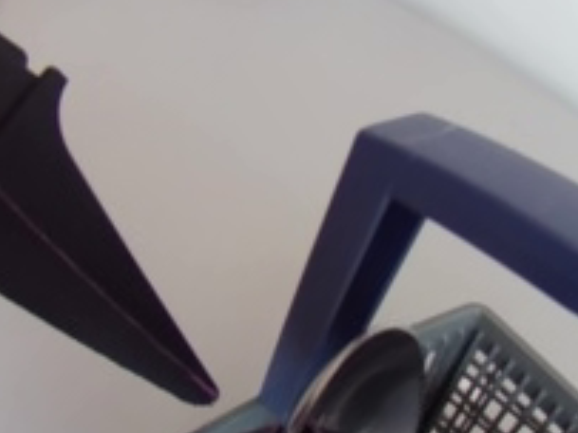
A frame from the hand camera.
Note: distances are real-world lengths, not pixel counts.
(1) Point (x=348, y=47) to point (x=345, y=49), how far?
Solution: Roughly 0.8 centimeters.
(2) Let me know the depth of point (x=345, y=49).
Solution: Approximately 62.6 centimeters.
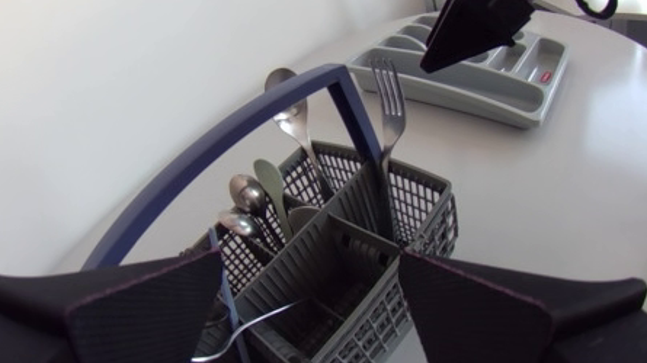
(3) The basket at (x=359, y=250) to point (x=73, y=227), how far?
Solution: Roughly 62.8 centimeters.
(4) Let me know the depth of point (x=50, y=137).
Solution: Approximately 46.8 centimeters.
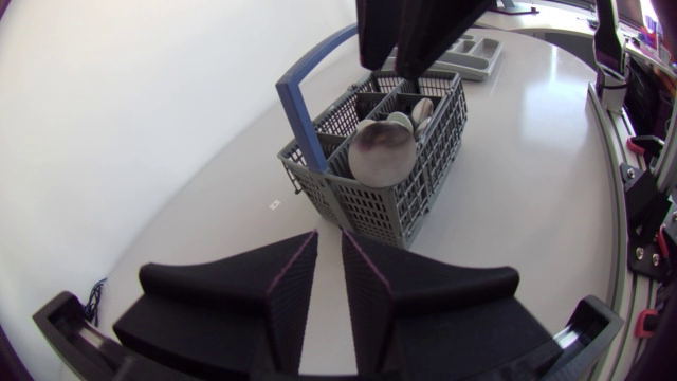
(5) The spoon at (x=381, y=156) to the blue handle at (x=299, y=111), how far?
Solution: Roughly 8.1 centimeters.
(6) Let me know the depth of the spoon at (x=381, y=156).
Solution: Approximately 13.4 centimeters.
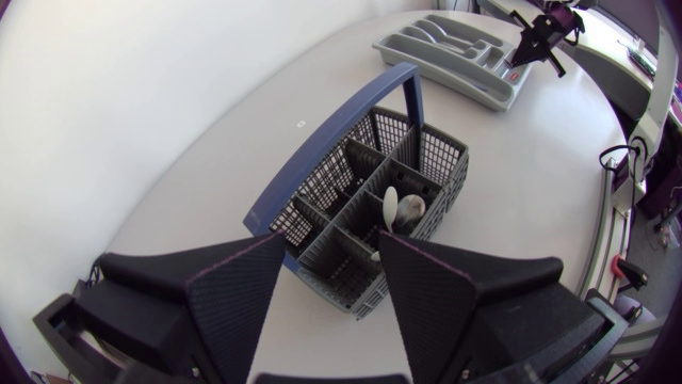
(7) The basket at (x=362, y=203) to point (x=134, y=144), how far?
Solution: Roughly 61.8 centimeters.
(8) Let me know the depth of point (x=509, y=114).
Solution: Approximately 38.2 centimeters.
